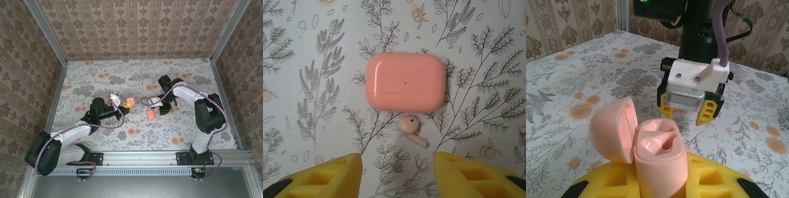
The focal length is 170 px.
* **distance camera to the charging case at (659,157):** 2in
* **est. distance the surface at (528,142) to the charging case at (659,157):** 13in
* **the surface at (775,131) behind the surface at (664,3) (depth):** 6in
